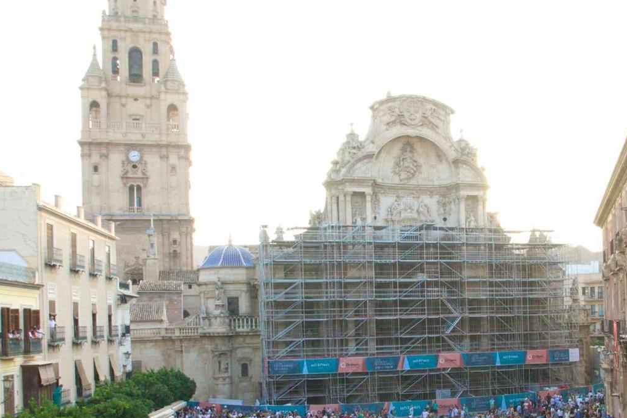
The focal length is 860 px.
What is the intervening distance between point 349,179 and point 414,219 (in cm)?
464

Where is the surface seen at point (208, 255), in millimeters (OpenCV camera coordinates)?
(-6735, 3088, 56949)

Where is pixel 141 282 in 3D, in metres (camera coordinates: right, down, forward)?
(-12.18, 5.30, 62.94)

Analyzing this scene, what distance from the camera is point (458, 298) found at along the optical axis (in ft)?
154

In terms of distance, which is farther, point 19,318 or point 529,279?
point 529,279

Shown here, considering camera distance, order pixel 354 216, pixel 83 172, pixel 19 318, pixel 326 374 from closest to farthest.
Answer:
pixel 19 318 < pixel 326 374 < pixel 354 216 < pixel 83 172

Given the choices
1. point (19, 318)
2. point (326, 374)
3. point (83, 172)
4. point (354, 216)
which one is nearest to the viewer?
point (19, 318)

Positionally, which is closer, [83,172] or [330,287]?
[330,287]

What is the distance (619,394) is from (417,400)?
588 inches

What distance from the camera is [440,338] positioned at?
46.7m

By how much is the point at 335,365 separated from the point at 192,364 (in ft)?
34.4

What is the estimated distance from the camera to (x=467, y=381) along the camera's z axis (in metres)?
46.0

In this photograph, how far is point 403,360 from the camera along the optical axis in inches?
1734

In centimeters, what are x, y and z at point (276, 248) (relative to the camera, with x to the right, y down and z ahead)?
(-196, 220, 4723)

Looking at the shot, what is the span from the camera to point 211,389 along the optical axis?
162 feet

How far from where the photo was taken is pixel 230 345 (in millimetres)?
50415

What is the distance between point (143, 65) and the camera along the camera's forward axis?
7439 centimetres

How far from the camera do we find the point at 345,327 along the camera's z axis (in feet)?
153

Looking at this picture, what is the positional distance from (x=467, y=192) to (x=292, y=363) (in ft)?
54.1

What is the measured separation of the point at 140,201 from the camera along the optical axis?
71783 millimetres

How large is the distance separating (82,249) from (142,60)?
128 feet

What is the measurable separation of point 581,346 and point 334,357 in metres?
18.8

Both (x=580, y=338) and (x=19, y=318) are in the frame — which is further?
(x=580, y=338)
